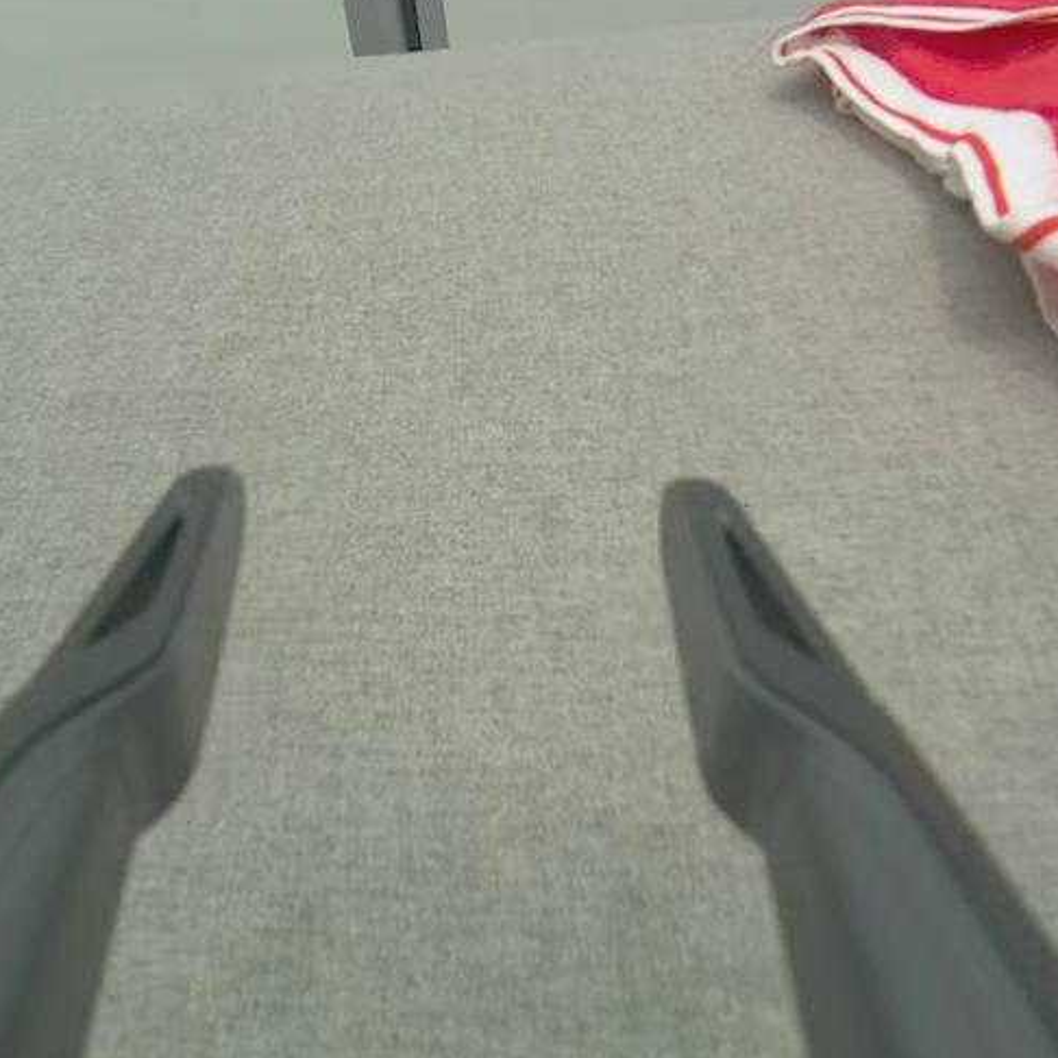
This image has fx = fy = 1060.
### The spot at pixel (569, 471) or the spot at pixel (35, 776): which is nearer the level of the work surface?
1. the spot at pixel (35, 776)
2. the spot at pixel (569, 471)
2.

